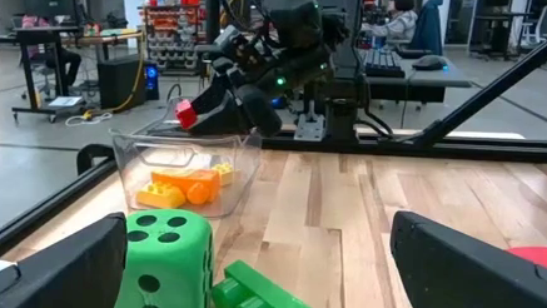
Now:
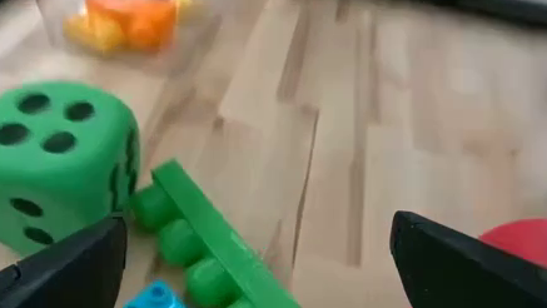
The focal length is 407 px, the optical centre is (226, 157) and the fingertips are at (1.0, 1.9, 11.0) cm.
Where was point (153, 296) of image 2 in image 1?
out of view
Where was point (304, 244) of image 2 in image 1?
out of view
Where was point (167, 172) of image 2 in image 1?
[235, 267]
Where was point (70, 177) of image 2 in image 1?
[180, 254]
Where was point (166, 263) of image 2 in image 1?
out of view
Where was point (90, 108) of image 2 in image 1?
[184, 219]
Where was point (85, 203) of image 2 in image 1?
[189, 273]
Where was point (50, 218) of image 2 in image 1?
[163, 291]
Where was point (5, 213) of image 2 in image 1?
[132, 293]
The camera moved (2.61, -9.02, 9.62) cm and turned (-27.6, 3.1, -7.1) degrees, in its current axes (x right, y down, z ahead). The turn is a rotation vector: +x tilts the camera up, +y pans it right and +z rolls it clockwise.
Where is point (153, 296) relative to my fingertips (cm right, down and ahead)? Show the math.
Same point in image 1: out of view, so can't triangulate
Depth by eye ≈ 21.8 cm
Right of the camera = (x - centre x) × depth / focal length = (153 - 226) × 21.8 / 407 = -3.9 cm
Down from the camera = (y - centre y) × depth / focal length = (296 - 157) × 21.8 / 407 = 7.4 cm
From the fingertips = (right, down, depth) - fingertips = (-3.9, 7.4, 21.8) - (1.0, 1.9, 11.0) = (-4.9, 5.5, 10.8) cm
If I closed now, would that point be between the fingertips? no
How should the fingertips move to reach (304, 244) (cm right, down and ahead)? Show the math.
Same point in image 1: out of view, so can't triangulate
Depth by eye ≈ 27.8 cm
Right of the camera = (x - centre x) × depth / focal length = (304 - 226) × 27.8 / 407 = 5.3 cm
Down from the camera = (y - centre y) × depth / focal length = (244 - 157) × 27.8 / 407 = 5.9 cm
From the fingertips = (right, down, depth) - fingertips = (5.3, 5.9, 27.8) - (1.0, 1.9, 11.0) = (4.3, 4.0, 16.8) cm
If I closed now, would that point be between the fingertips? no
